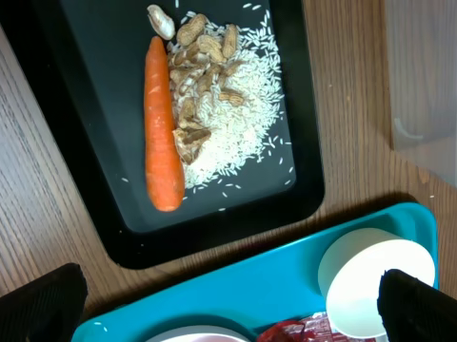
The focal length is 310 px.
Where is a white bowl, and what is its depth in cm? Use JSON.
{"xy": [370, 252], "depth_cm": 29.4}
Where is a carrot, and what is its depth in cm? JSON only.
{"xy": [163, 162], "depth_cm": 24.2}
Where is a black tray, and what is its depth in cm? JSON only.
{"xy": [78, 38], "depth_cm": 22.4}
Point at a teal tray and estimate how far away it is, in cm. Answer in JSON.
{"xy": [258, 293], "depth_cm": 34.1}
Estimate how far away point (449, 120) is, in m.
0.221
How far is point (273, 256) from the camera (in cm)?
32.9
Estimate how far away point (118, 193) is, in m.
0.270
